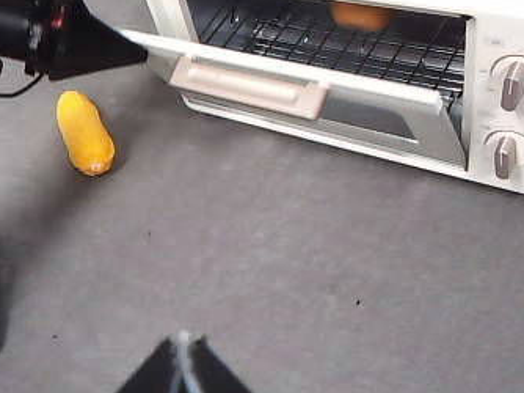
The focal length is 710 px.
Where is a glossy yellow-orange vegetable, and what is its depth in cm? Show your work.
Pixel: (87, 137)
Edge pixels: (62, 139), (102, 125)
Span in pixels = √((102 − 62)² + (139 − 125)²) = 42 px
Physical span ≈ 4.6 cm
Distance from the camera = focal length × physical span / span in pixels = 710 × 4.6 / 42 = 77.8 cm
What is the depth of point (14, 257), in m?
0.723
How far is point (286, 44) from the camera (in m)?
0.729
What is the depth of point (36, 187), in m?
0.776
